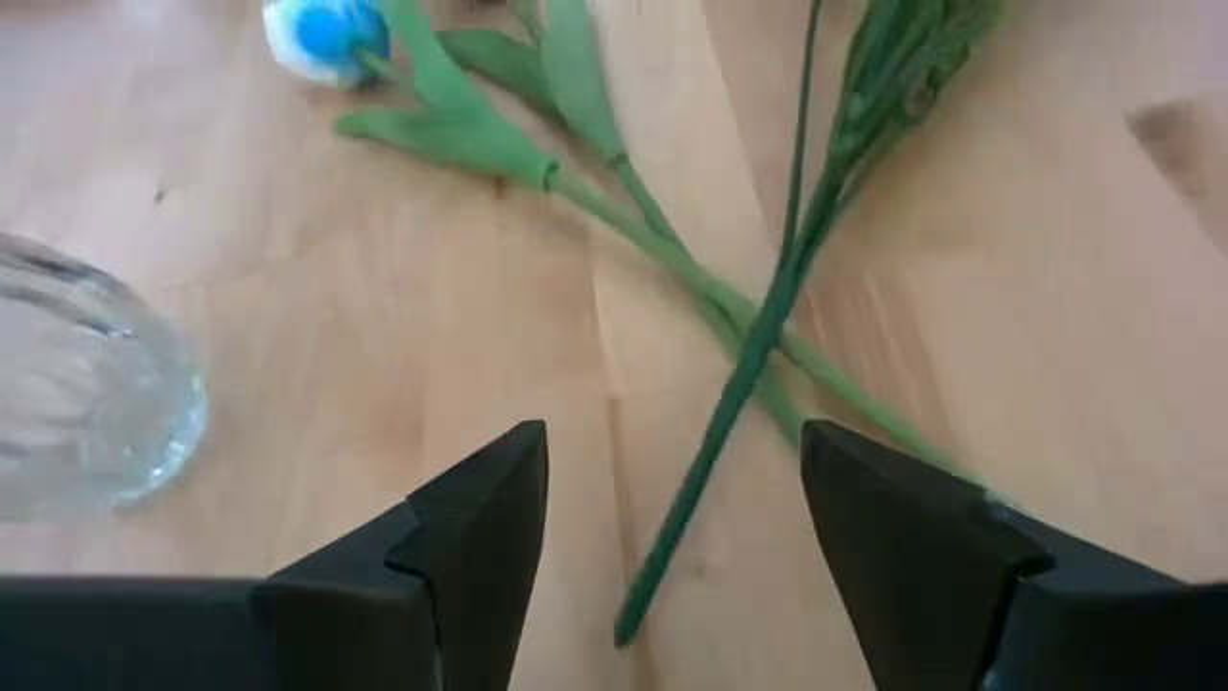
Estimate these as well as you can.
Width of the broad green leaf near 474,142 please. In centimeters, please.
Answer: 1.6 centimeters
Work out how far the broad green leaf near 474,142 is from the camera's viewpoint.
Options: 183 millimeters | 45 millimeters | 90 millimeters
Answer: 183 millimeters
